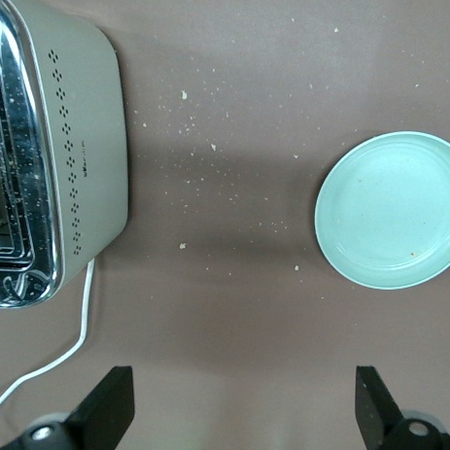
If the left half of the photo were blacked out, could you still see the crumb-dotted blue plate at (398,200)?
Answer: Yes.
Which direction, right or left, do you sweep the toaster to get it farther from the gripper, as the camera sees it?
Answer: Left.
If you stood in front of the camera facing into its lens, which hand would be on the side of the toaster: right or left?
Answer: Right.
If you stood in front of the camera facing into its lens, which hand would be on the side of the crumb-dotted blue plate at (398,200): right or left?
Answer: Left.
